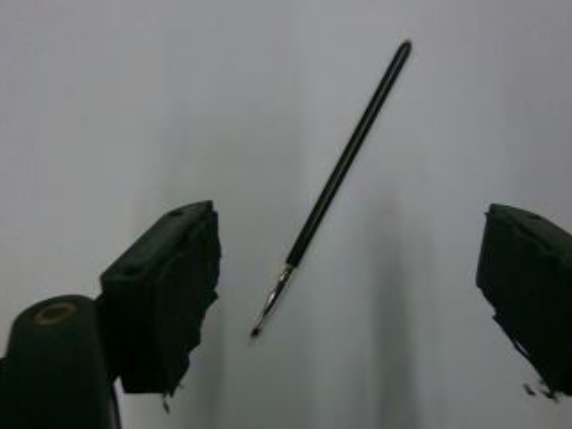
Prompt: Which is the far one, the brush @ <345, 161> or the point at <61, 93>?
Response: Probably the point at <61, 93>.

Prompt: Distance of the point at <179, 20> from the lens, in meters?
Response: Roughly 0.208 meters from the viewpoint.

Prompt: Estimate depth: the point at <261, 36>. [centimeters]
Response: I'd estimate 19.6 centimeters.

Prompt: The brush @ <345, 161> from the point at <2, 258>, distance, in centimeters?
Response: Somewhere around 18.2 centimeters.

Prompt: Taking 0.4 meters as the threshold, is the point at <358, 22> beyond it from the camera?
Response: nope

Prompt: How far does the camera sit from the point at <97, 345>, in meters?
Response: The camera is 0.060 meters from the point at <97, 345>.

